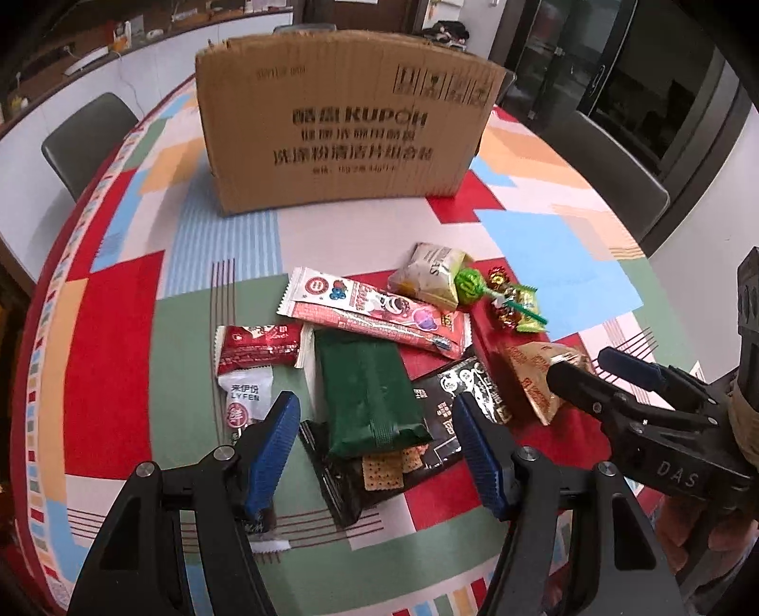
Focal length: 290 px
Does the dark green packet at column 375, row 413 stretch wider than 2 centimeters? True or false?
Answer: True.
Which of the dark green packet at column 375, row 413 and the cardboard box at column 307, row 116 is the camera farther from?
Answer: cardboard box
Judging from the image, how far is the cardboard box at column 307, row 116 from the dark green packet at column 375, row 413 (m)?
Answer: 0.196
